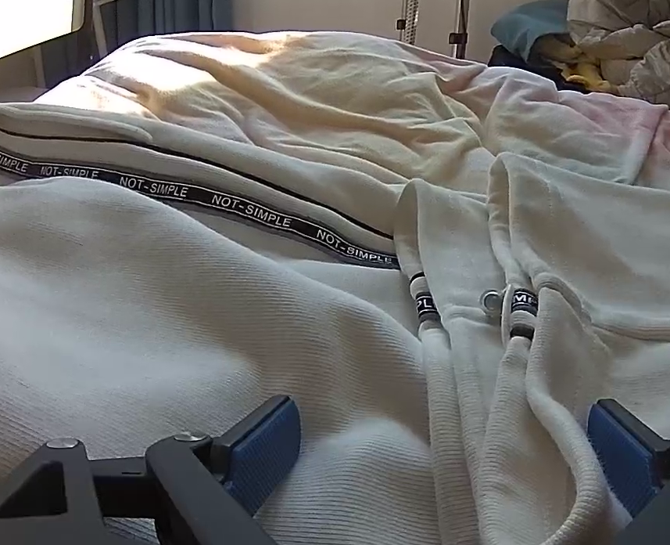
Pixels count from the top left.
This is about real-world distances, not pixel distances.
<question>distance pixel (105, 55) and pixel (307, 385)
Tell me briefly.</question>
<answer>Going straight from pixel (105, 55) to pixel (307, 385) covers 1.749 metres.</answer>
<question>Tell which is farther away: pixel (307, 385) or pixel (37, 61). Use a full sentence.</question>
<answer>Of pixel (307, 385) and pixel (37, 61), the one farther from the camera is pixel (37, 61).</answer>
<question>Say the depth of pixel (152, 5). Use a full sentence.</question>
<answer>The estimated depth of pixel (152, 5) from the camera is 1.619 metres.</answer>
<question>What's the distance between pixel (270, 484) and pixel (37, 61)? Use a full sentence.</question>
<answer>In the real scene, pixel (270, 484) and pixel (37, 61) are separated by 1.917 metres, point to point.</answer>
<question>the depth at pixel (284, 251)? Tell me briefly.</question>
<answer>Pixel (284, 251) sits 0.264 metres from the camera.</answer>
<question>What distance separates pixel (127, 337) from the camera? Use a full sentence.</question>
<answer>From the viewpoint of this photo, pixel (127, 337) is 0.172 metres away.</answer>
